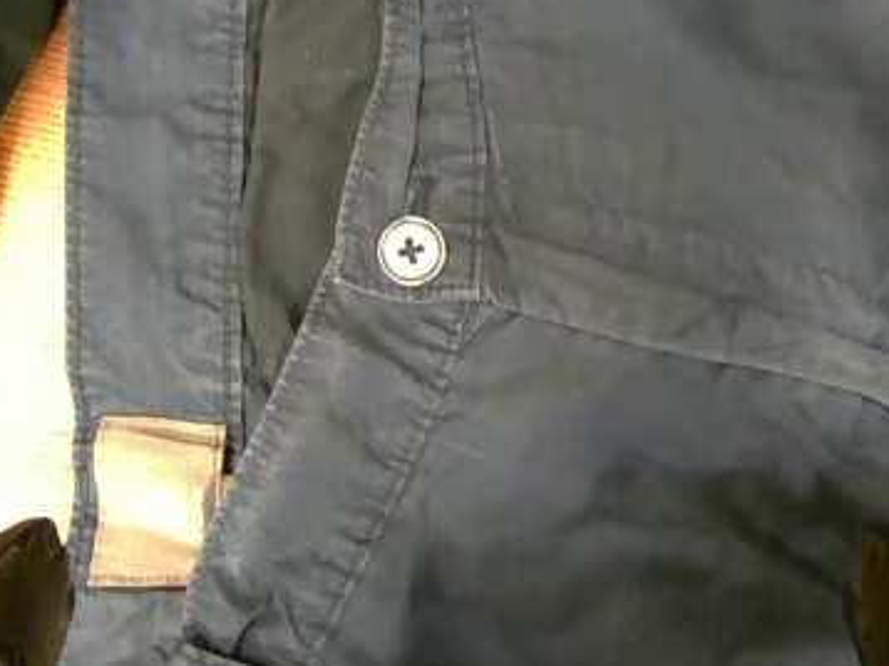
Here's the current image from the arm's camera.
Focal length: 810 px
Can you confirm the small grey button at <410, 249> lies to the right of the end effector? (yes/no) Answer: No
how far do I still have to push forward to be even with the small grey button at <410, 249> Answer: Approximately 10.7 cm
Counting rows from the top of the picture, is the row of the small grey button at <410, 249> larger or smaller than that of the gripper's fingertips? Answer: Smaller
